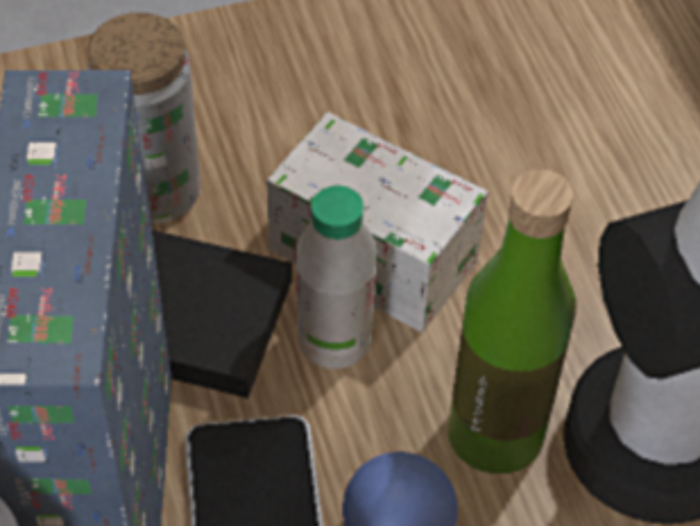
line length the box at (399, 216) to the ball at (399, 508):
19.9 cm
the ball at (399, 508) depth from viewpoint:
87.7 cm
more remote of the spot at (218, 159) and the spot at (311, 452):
the spot at (218, 159)
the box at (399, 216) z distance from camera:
98.7 cm
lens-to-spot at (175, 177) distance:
103.8 cm
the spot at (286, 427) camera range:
97.0 cm
